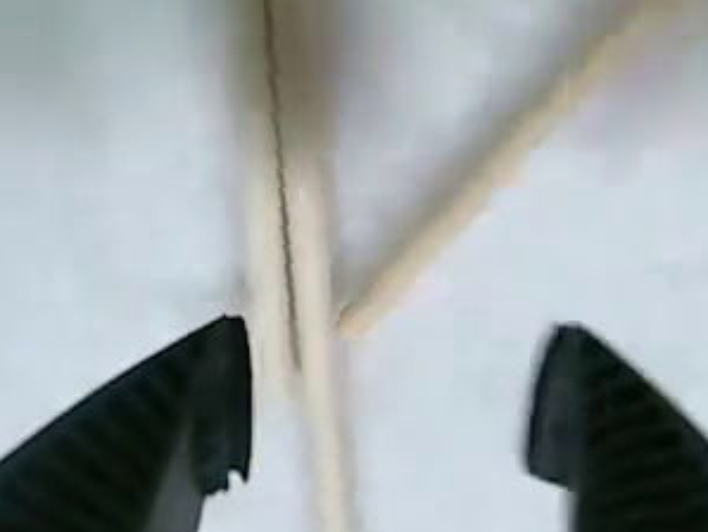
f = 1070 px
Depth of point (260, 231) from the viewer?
~15.2 cm.
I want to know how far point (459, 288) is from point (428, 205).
~1.5 cm.
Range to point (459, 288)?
~15.7 cm.
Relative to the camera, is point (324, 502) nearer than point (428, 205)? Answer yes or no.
No.
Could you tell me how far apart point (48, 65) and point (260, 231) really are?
~3.7 cm.
